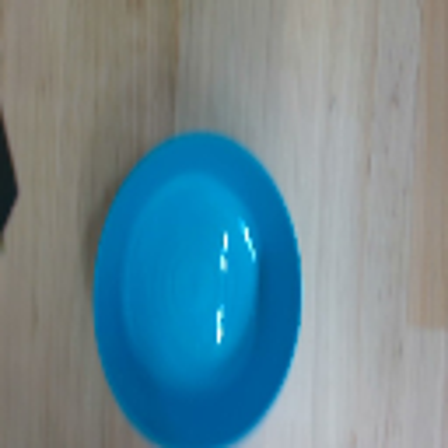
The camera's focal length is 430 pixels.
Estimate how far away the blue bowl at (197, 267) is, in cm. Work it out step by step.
True size ≈ 12.7 cm
Opposite edges: (96, 290), (299, 290)
Size in the image = 299 - 96 = 203 px
Depth = focal length × true size / size in the image = 430 × 12.7 / 203 = 26.9 cm
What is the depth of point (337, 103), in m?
0.292
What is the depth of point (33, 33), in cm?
26.6
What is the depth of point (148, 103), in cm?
27.6
